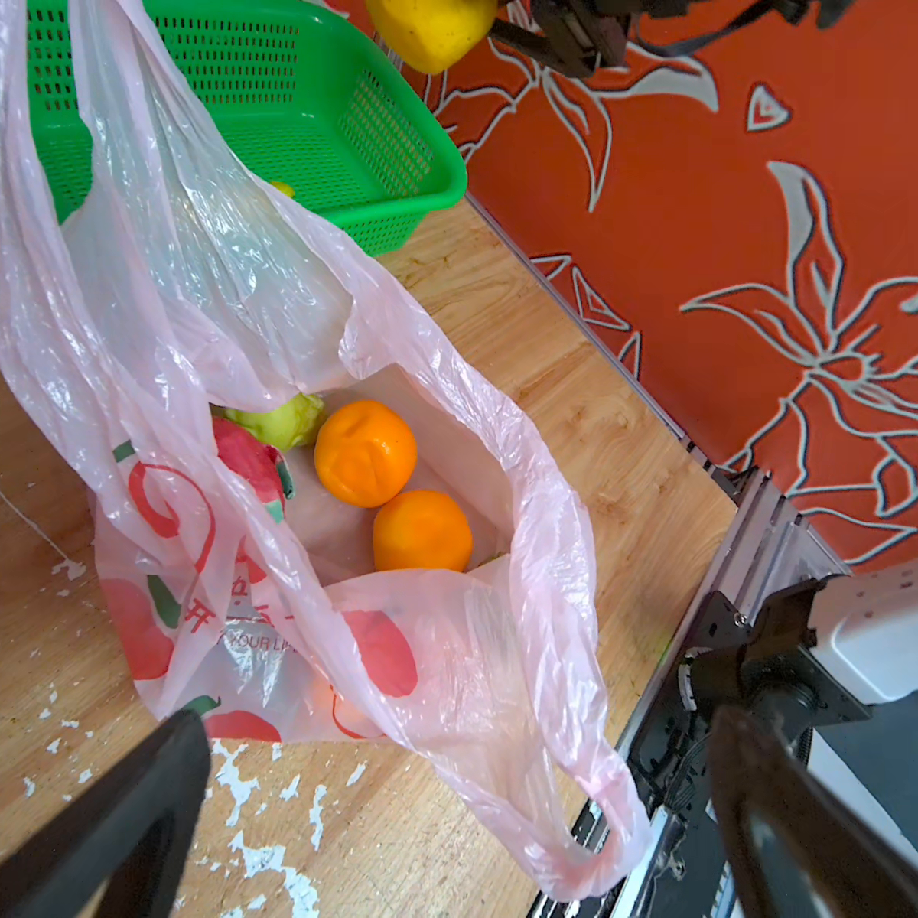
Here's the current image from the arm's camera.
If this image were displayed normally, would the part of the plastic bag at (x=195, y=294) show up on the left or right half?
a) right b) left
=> b)
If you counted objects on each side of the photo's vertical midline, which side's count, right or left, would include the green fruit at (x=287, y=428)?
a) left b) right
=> a)
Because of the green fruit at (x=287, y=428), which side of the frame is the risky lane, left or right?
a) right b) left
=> b)
